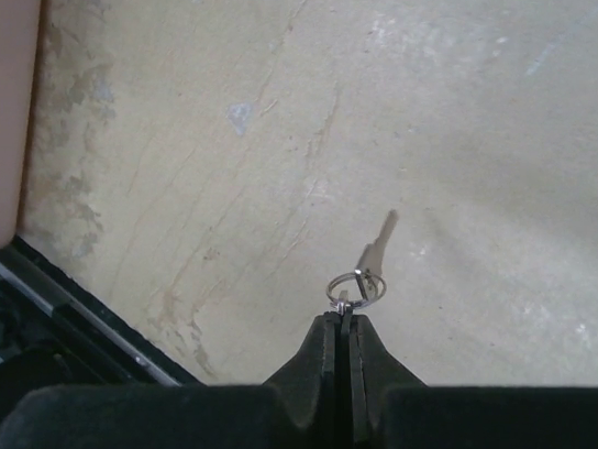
From the camera, how far is the point at 539,98? (Unit: inches)
Answer:
7.2 in from the camera.
How far from the point at 281,336 is the point at 268,28? (Unit: inches)
Answer:
I get 6.6 in.
How far is it from the point at 170,260 over to the point at 289,61? (Unit: inches)
Answer:
Just about 6.0 in.
what depth is the point at 289,61 at
(Unit: inches)
Answer:
9.4 in, roughly.
Which lies at the greater depth: the point at 281,336 or the point at 455,273?
Answer:
It would be the point at 281,336.
